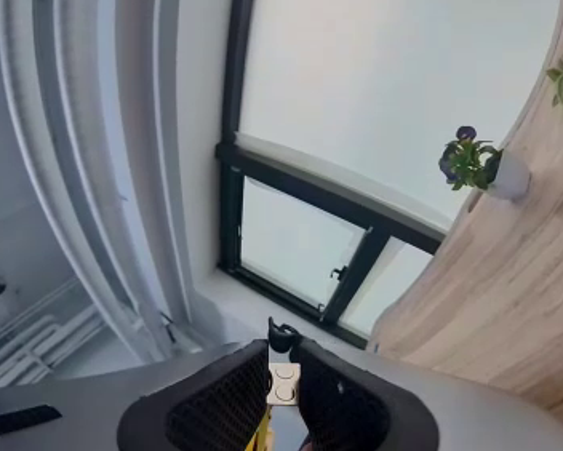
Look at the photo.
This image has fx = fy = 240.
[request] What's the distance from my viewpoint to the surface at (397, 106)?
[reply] 79.9 centimeters.
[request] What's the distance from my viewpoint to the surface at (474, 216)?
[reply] 47.7 centimeters.
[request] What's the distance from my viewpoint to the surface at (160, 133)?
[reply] 99.3 centimeters.
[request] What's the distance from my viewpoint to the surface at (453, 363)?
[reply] 30.5 centimeters.
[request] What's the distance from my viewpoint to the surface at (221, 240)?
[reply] 164.0 centimeters.
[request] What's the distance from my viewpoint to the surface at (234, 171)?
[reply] 125.5 centimeters.
